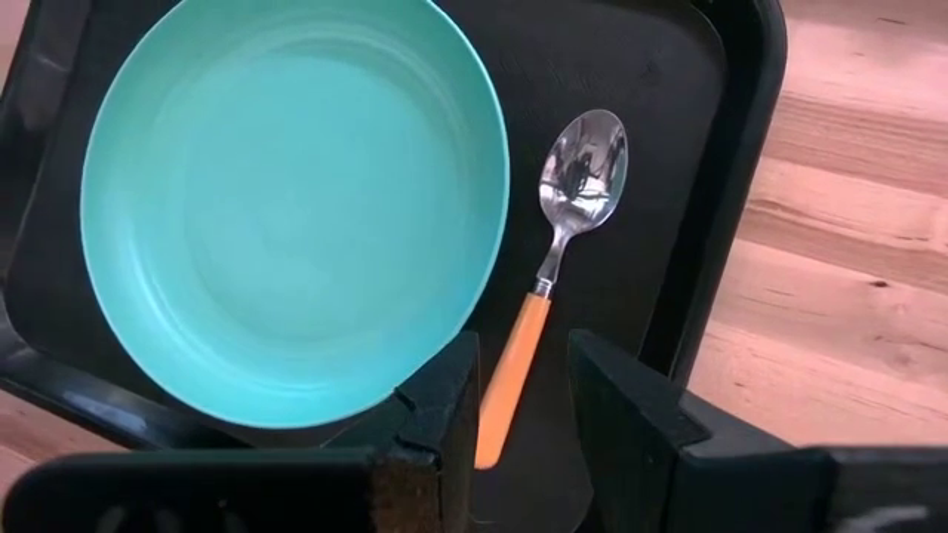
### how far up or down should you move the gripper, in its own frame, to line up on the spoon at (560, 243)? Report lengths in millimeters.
Down 22 millimeters

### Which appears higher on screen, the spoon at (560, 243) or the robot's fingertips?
The spoon at (560, 243)

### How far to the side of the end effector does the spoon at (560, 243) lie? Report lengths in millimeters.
Right 31 millimeters

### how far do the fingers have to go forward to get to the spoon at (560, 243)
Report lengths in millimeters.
Roughly 149 millimeters

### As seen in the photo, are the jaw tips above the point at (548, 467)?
Yes

